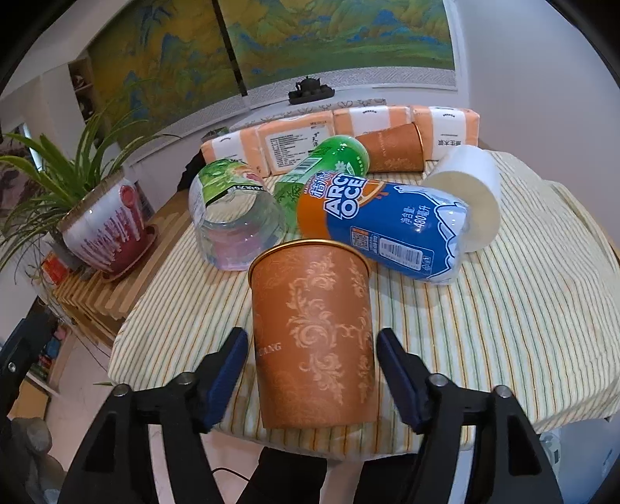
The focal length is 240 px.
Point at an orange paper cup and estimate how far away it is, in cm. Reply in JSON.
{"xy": [314, 333], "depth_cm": 9.5}
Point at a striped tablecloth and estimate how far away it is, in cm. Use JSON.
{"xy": [503, 330], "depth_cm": 12.2}
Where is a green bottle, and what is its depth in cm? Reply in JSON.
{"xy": [329, 163], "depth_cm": 21.9}
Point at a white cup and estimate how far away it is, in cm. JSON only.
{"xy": [469, 193], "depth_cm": 13.6}
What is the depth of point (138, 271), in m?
0.314
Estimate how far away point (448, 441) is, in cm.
4.4
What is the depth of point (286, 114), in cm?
85.0
